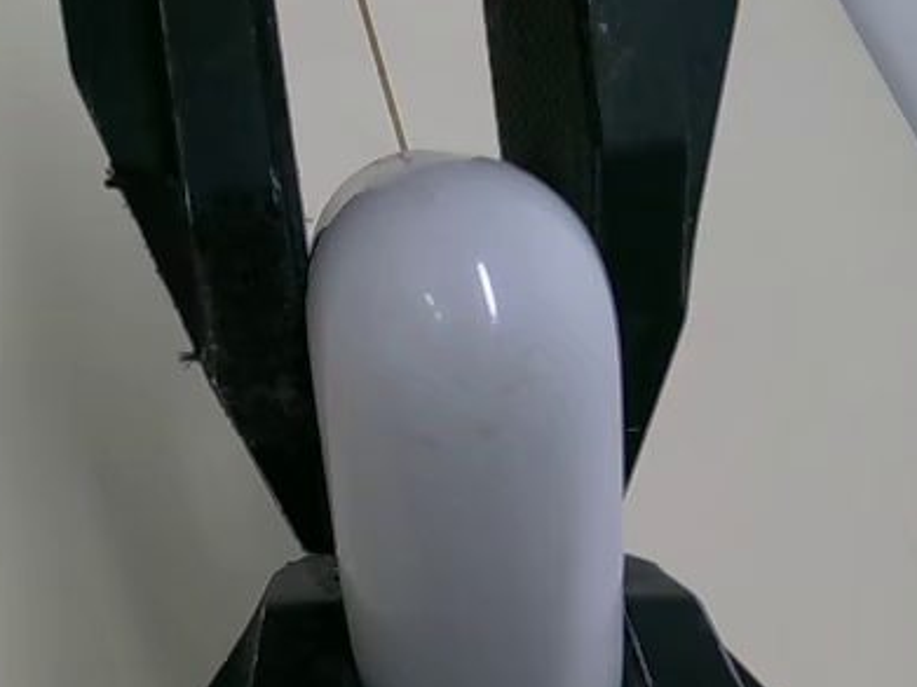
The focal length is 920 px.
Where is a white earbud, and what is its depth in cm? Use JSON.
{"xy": [463, 327], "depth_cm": 5.8}
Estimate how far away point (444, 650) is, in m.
0.063
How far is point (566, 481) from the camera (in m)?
0.061
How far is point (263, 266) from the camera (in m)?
0.069
